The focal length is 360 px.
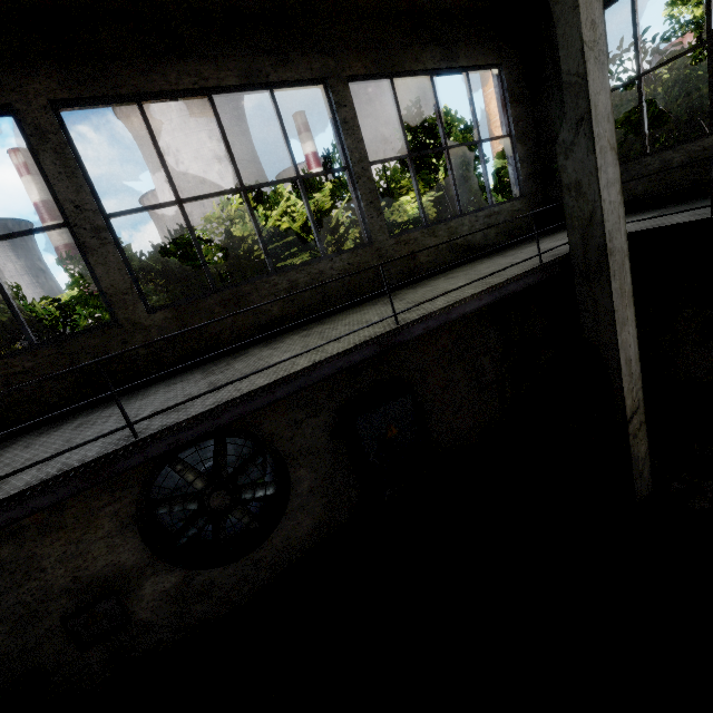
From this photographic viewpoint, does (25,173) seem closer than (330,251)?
No

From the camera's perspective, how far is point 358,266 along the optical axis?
6.21 metres

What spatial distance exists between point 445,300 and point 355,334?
1.21 m

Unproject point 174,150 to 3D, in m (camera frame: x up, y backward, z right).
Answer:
(36.79, -63.81, -32.60)

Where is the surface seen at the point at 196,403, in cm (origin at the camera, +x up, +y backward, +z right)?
(-43, -323, -145)

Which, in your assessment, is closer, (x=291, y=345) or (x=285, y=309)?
(x=291, y=345)

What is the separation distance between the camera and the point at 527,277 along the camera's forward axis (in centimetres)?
472

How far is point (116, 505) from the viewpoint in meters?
4.89

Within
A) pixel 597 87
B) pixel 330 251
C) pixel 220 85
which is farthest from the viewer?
pixel 330 251

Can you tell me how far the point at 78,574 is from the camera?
4.77 meters

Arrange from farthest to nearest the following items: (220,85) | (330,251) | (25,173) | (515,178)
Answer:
(25,173) > (330,251) > (515,178) > (220,85)

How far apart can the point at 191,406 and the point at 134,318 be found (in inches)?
92.7

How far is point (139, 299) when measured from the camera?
4.78 metres

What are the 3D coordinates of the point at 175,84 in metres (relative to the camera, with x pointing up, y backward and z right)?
(3.61, -4.73, -2.40)

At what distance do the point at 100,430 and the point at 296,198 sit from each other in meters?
9.48

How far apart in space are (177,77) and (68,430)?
4642mm

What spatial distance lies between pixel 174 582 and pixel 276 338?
13.0ft

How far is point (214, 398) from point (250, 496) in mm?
3170

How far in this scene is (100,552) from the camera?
16.0ft

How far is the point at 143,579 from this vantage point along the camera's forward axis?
5141mm

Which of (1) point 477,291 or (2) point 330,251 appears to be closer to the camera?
(1) point 477,291

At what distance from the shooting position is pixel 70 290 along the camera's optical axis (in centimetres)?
1435

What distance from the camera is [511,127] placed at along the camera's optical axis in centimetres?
759
